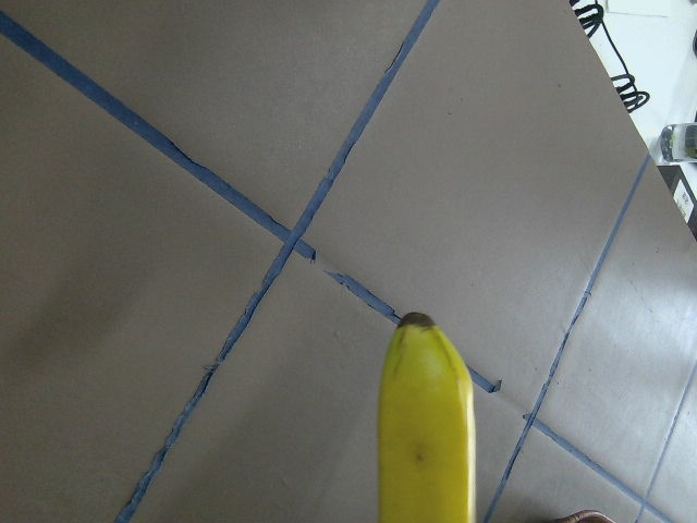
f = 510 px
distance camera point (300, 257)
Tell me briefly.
Roughly 15.4 in.
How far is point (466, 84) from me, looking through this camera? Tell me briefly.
The camera is 18.6 in from point (466, 84).
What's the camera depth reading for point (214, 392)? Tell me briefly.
It's 14.3 in away.
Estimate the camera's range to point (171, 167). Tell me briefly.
It's 12.9 in away.
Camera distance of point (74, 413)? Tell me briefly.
12.3 in.
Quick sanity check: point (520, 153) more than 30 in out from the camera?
no
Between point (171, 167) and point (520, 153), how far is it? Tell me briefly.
~14.2 in
